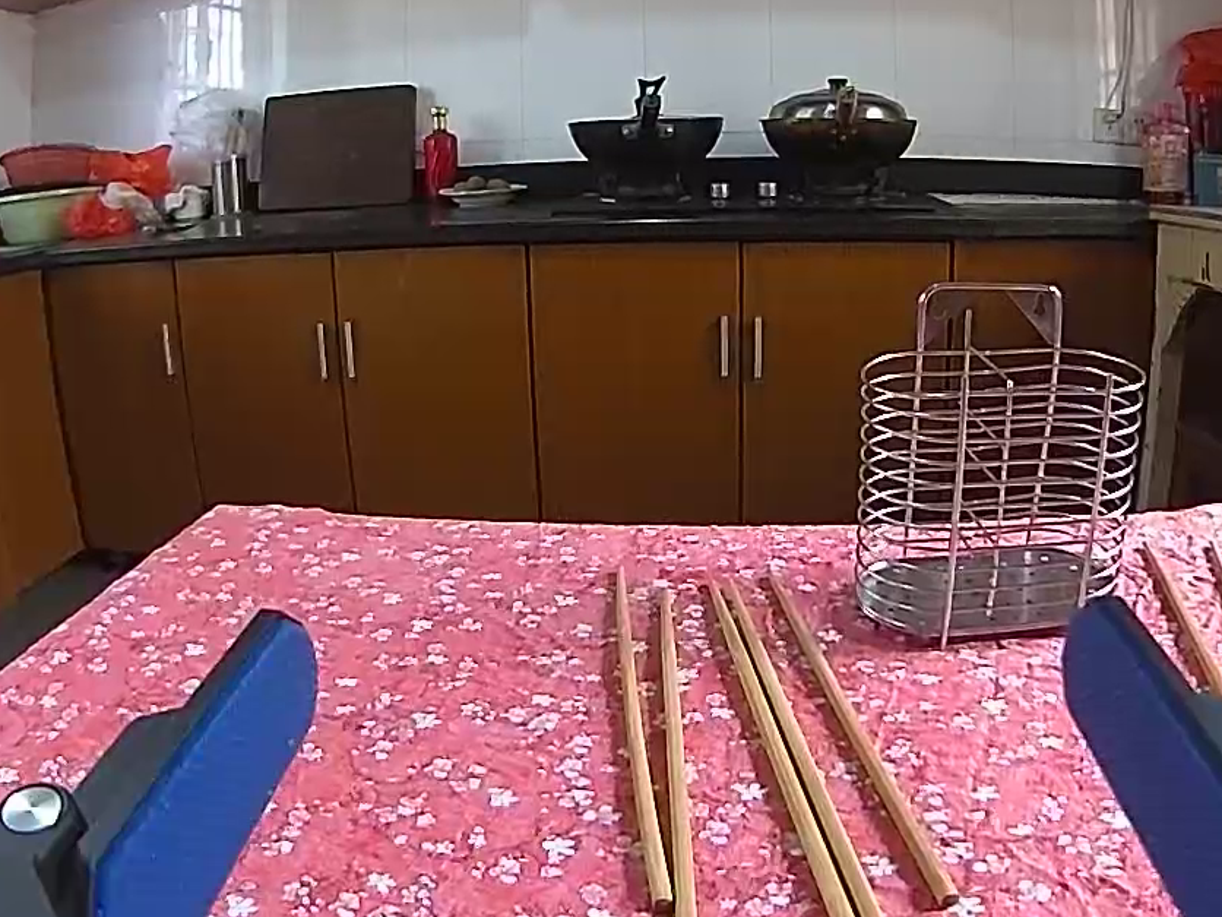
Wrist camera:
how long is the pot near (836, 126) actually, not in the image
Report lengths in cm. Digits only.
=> 30.1
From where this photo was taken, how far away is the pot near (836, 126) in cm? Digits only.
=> 166.9
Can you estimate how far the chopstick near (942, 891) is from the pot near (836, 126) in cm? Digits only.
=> 156.0
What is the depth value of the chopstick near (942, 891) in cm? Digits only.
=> 24.5
